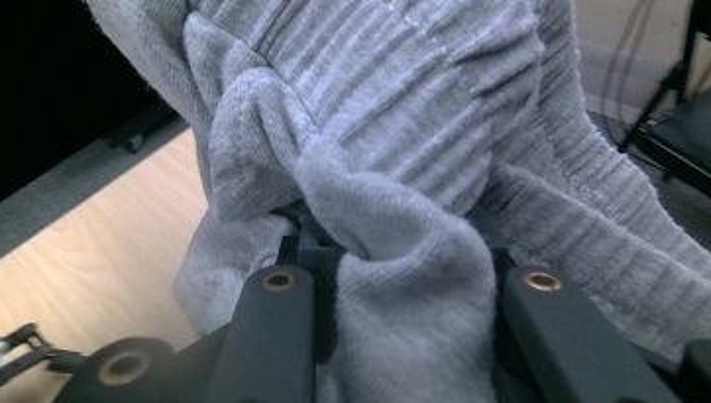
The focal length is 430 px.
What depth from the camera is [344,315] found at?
0.078 metres

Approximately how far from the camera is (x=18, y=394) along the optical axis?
1.258 feet

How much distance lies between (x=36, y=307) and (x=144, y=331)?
5.20 inches

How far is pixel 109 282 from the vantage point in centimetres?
45.0

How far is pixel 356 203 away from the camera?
0.080m

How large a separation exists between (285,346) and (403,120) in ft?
0.157

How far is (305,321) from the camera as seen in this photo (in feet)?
0.215

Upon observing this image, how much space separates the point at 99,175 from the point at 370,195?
163.0 cm

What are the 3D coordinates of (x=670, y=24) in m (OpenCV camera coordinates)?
(0.857, -0.481, 1.154)

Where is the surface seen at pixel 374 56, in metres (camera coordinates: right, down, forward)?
(0.004, -0.029, 0.084)

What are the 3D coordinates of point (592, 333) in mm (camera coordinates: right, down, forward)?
(34, 19, 63)

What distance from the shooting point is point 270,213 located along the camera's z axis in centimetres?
10.7

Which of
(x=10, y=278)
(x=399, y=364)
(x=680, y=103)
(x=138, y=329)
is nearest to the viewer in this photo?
(x=399, y=364)

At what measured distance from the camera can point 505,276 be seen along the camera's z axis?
3.12 inches

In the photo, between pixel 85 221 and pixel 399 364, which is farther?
pixel 85 221

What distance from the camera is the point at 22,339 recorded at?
0.356 meters

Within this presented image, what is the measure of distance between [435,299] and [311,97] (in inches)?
1.85

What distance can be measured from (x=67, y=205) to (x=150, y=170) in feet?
3.389

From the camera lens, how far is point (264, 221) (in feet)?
0.349

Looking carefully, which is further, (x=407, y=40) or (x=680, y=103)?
(x=680, y=103)

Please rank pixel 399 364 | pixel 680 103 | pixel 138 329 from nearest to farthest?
1. pixel 399 364
2. pixel 138 329
3. pixel 680 103

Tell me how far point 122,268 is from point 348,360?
18.08 inches

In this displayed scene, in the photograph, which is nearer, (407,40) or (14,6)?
(407,40)
